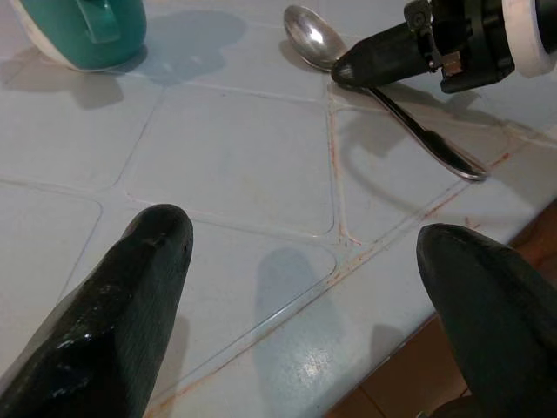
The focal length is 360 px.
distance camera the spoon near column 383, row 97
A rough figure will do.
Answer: 23 cm
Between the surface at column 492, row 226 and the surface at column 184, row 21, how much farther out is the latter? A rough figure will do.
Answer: 12 cm
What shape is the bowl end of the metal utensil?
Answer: A rounded oval.
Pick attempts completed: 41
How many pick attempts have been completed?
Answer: 41 pick attempts.
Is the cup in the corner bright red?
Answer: No, it's teal green.
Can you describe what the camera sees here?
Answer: A white tiled counter with stained grout holds a metal spoon and a teal cup. A black robotic gripper part reaches in from the upper right and touches the spoon, while two dark fingers frame the bottom of the view. Brown flooring shows past the counter's edge.
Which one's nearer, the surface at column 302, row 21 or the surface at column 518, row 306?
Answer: the surface at column 518, row 306
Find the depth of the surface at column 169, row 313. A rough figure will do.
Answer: 8 cm
